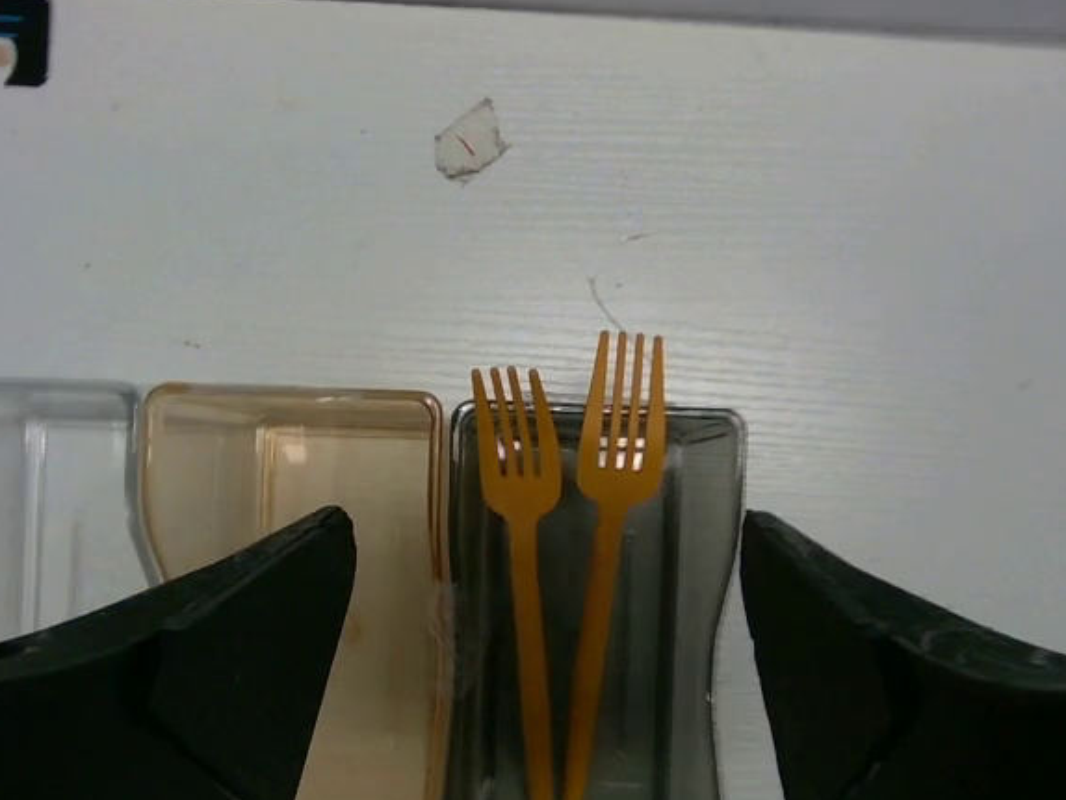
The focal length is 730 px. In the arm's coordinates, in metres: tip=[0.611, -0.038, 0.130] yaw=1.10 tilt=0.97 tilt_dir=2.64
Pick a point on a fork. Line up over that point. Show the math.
Fork: pixel (617, 474)
Spot straight below the gripper: (542, 520)
Offset right in the picture ≈ 0.020 m
Offset up in the picture ≈ 0.013 m
Picture right, in the arm's axes = (cos(yaw), sin(yaw)) = (cos(1.10), sin(1.10)) = (0.454, 0.891)
Picture up, in the arm's axes = (-sin(yaw), cos(yaw)) = (-0.891, 0.454)
Move = offset right · picture right + offset up · picture up = 0.020 · (0.454, 0.891) + 0.013 · (-0.891, 0.454) = (-0.003, 0.024) m
Target = tip + move = (0.611, -0.038) + (-0.003, 0.024) = (0.608, -0.014) m
Length of the move = √((-0.003)² + 0.024²) = 0.024 m
Already lined up (within 0.02 m)? 0.024 ≥ 0.02, so no
